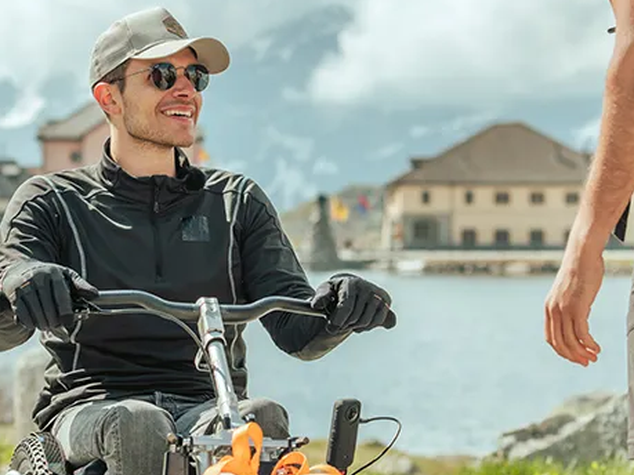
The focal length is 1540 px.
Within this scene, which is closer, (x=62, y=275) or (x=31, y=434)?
(x=62, y=275)

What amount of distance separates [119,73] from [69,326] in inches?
39.3

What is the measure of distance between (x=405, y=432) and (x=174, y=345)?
1197 centimetres

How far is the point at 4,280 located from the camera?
127 inches

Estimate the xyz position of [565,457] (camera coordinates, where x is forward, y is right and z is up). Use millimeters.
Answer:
(9969, 1589, -1410)

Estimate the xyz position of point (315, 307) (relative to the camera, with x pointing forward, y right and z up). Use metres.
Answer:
(3.30, 0.00, -0.15)

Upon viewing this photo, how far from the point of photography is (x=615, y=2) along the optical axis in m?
2.85

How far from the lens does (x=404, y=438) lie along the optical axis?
15.1 metres

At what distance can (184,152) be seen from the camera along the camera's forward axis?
4203mm

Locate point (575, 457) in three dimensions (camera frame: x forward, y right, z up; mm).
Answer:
(9869, 1634, -1395)

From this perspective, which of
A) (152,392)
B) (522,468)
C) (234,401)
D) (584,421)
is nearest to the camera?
(234,401)

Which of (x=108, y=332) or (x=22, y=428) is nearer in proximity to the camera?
(x=108, y=332)

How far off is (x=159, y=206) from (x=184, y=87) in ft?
1.05

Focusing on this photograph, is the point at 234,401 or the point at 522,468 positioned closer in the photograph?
the point at 234,401

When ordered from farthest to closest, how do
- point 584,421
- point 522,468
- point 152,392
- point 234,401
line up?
point 584,421
point 522,468
point 152,392
point 234,401

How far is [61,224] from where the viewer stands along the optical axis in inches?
150

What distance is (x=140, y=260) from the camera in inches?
149

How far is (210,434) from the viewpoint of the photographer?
314cm

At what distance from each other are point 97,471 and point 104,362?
0.45 m

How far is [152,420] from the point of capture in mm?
3292

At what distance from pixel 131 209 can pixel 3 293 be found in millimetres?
664

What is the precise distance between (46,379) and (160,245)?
0.44m

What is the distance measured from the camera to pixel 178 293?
375 cm
